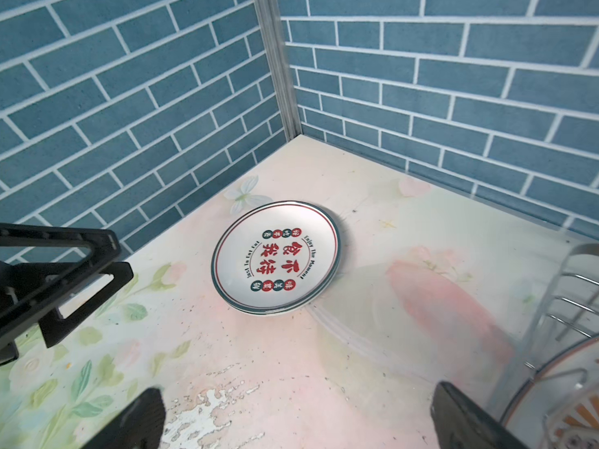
How far does the flat plate at 275,260 lie from the point of view of this shot? I need it in centimetres. Answer in JSON.
Answer:
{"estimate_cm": 42.9}
What's the distance from my viewpoint to the spot at 297,38? I need it in centimetres. Answer in JSON.
Answer:
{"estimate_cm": 57.0}
checking depth order, the spot at 369,158 or the spot at 183,53 nearer the camera? Answer in JSON.
Answer:
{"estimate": "spot at 183,53"}
Would you say the spot at 484,218 is behind the spot at 432,358, depth-wise, from the camera's view? Answer in JSON.
Answer:
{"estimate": true}
Which sits further from the lens, the spot at 322,14 or the spot at 85,340? Answer in JSON.
Answer:
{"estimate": "spot at 322,14"}
Length of the straight line joining the flat plate at 275,260 and the spot at 369,158? I need it in centimetres. Answer in JSON.
Answer:
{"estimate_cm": 31.7}
